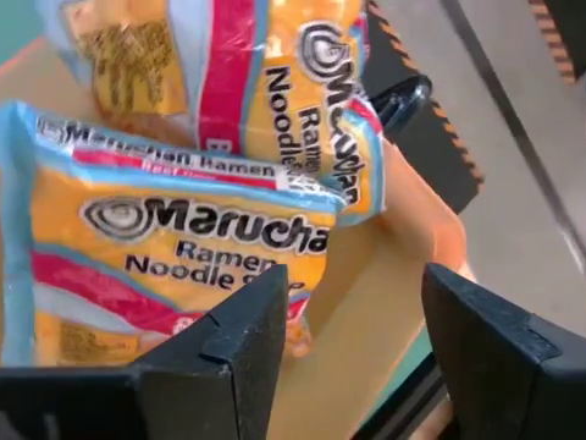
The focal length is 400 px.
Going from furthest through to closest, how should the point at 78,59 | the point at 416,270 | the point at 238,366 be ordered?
the point at 416,270 > the point at 78,59 > the point at 238,366

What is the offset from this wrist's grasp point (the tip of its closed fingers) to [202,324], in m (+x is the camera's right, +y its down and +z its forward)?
(-0.037, 0.000, -0.035)

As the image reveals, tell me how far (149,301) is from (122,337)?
0.02m

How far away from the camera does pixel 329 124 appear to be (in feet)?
0.52

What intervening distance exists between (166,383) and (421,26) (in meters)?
1.52

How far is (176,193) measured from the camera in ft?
0.47

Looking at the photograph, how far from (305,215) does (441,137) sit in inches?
6.53

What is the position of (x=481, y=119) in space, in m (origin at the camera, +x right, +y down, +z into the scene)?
(0.699, -0.374, 1.407)

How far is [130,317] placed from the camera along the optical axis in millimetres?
151

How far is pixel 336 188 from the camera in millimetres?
170

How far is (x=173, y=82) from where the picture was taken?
5.63 inches

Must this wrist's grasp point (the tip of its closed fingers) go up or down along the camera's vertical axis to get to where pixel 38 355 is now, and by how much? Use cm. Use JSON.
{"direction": "down", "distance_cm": 3.0}

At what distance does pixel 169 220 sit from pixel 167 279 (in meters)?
0.02

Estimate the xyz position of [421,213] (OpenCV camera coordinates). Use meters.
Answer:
(0.070, -0.004, 0.208)

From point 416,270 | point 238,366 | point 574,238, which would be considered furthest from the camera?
point 574,238

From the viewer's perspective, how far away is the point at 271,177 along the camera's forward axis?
0.504ft

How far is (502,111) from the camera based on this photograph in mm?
1445

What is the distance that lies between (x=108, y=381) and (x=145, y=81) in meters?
0.13

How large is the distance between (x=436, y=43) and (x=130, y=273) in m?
1.47

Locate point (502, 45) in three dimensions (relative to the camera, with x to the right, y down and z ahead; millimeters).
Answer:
(812, -676, 1460)

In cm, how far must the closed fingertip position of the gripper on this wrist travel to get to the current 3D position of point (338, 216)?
6.8

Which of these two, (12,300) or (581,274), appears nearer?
(12,300)

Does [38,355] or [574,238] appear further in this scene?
[574,238]

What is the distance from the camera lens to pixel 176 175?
0.14 m

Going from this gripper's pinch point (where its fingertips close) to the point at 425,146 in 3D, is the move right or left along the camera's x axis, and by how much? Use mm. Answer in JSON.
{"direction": "right", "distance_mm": 72}

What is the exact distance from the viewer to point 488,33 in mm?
1436

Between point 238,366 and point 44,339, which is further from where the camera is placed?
point 44,339
